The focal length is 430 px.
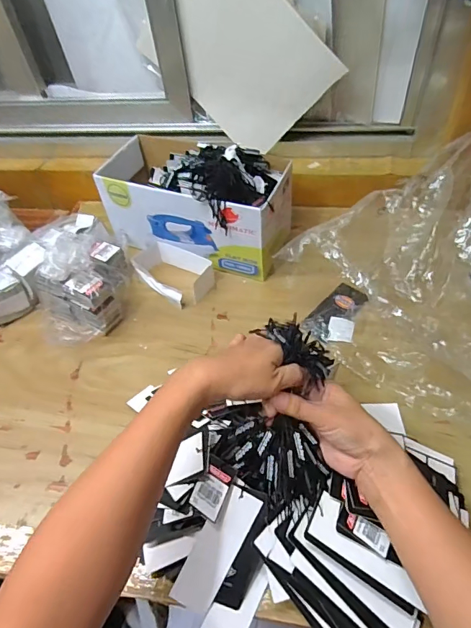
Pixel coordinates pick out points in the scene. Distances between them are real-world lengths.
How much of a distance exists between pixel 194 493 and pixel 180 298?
0.29 m

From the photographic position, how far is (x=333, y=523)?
36.1cm

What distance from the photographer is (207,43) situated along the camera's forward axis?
64.8 centimetres

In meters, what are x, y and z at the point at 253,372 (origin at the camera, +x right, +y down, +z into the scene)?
(0.014, 0.047, 0.342)

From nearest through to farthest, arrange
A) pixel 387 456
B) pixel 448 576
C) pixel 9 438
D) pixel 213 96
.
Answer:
pixel 448 576 → pixel 387 456 → pixel 9 438 → pixel 213 96

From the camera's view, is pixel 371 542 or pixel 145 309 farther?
pixel 145 309

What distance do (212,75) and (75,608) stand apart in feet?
2.31

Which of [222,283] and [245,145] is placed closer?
[222,283]

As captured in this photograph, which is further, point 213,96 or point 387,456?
point 213,96

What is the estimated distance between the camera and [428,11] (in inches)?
22.36

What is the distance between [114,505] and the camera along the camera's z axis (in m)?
0.28

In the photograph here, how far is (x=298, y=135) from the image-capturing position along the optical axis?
0.75 m

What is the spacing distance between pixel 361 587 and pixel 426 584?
0.08 m

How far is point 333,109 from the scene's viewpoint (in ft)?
2.27

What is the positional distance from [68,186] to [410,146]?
0.63 meters

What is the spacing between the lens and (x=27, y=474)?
486mm

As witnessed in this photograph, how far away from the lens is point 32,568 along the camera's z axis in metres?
0.26

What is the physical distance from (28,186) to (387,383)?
723 millimetres

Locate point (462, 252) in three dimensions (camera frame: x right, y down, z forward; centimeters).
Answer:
(22.3, -6.0, 41.9)

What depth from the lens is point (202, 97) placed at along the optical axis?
715 mm

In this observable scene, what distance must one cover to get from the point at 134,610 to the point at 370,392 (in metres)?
0.89

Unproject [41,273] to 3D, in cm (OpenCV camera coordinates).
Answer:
(-26.5, -5.6, 58.3)

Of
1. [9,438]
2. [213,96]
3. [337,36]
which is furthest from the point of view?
[213,96]
